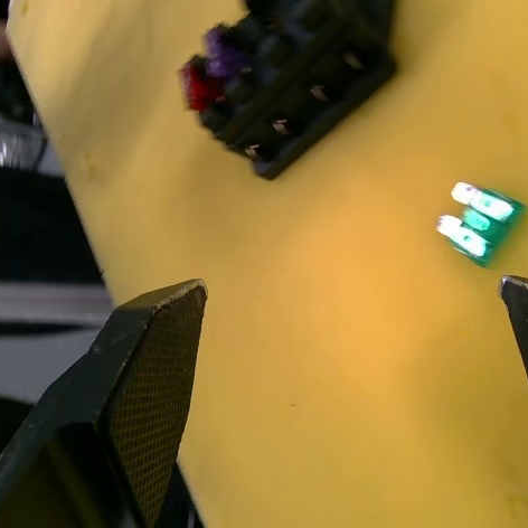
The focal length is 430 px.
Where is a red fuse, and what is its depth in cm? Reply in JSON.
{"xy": [201, 88], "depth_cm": 16.2}
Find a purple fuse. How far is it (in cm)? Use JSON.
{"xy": [227, 58], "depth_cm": 15.6}
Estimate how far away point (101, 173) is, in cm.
29.2
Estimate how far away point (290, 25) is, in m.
0.147
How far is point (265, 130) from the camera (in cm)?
16.6
